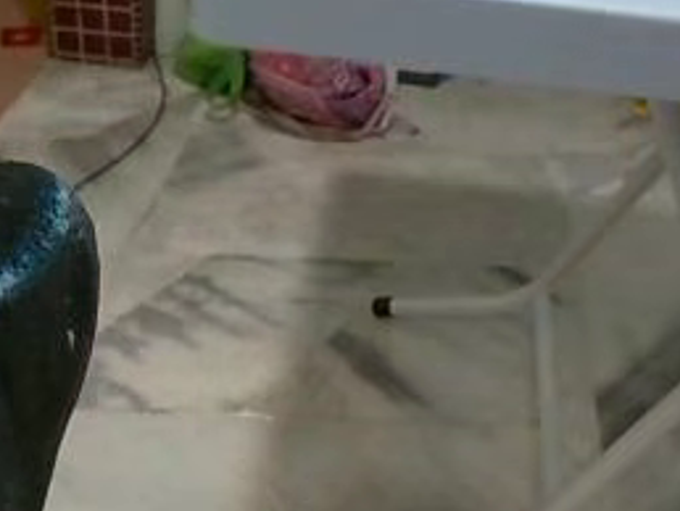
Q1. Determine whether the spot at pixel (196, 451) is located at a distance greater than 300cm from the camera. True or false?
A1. false

